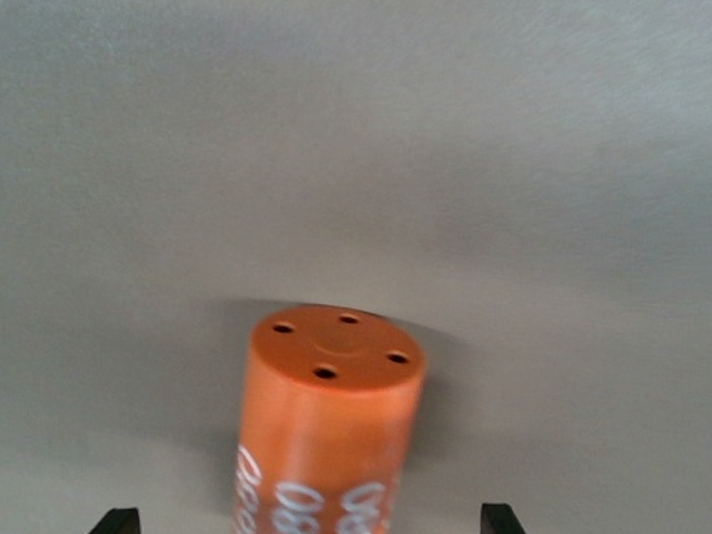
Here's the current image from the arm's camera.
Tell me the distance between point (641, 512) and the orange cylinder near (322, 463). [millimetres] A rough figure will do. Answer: 125 mm
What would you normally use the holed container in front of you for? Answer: It looks like a shaker, normally used for sprinkling something like salt or a seasoning through the holes.
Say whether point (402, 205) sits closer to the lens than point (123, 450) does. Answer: yep
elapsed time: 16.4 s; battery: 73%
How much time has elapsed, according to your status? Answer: The elapsed time is 16.4 seconds.
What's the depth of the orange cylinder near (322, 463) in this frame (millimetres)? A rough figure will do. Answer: 135 mm
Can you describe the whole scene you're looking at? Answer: An orange cylinder with four small dark holes in its top and white markings on its side is near the bottom of the view, against a plain grey surface. The black tips of my gripper show at the bottom edge, one on either side of it. Nothing else is in view.
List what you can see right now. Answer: An orange cylinder with holes, a plain grey surface, two black gripper tips
